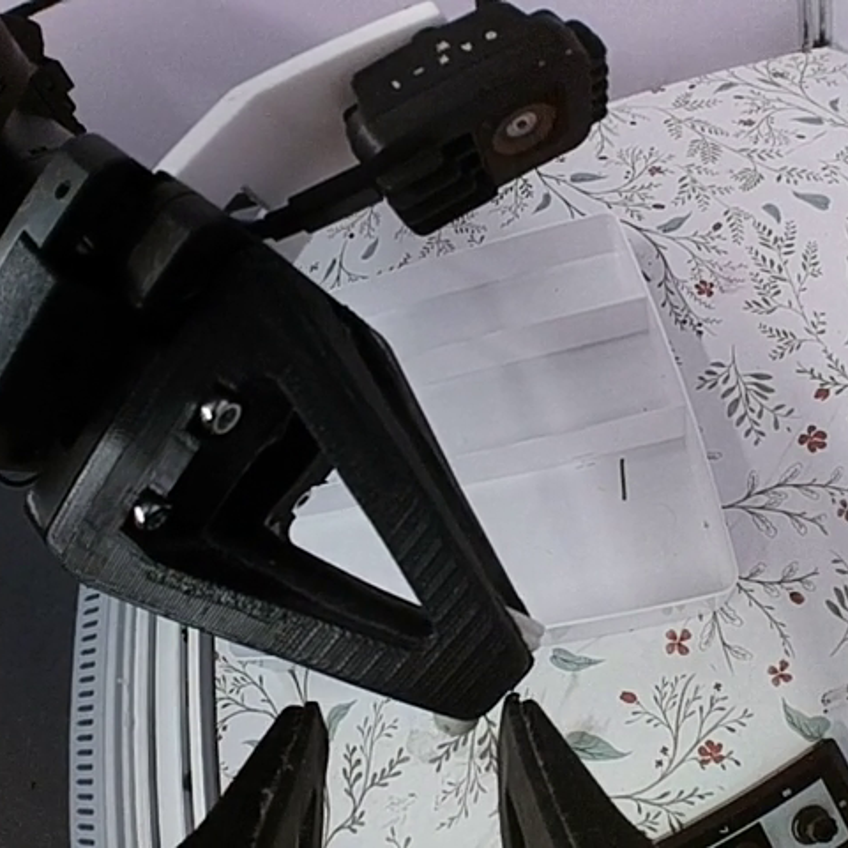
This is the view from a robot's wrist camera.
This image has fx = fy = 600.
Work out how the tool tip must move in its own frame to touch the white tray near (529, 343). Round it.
8cm right / 3cm down / 29cm forward
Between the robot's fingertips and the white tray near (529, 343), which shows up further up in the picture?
the white tray near (529, 343)
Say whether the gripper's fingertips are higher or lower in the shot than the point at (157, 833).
higher
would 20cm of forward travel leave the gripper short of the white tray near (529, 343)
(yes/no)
yes
